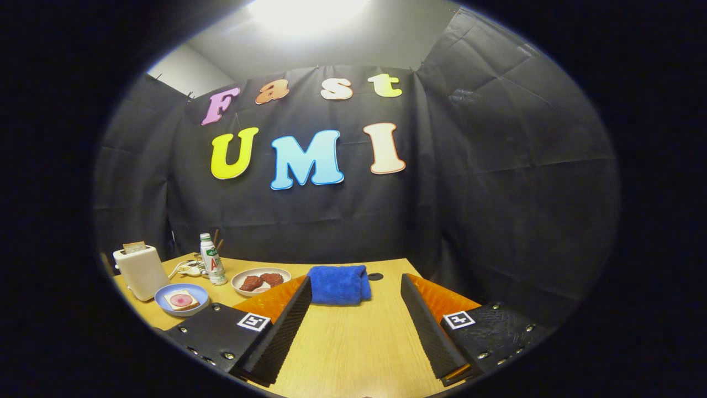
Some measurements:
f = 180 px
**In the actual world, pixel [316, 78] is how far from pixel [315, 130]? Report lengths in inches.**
9.9 inches

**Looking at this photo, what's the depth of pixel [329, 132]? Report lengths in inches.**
22.8 inches

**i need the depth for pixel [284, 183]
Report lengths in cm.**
57.2 centimetres

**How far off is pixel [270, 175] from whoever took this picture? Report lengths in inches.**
22.6 inches

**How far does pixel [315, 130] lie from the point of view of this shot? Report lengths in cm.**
57.5 centimetres

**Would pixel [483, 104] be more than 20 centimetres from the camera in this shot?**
Yes

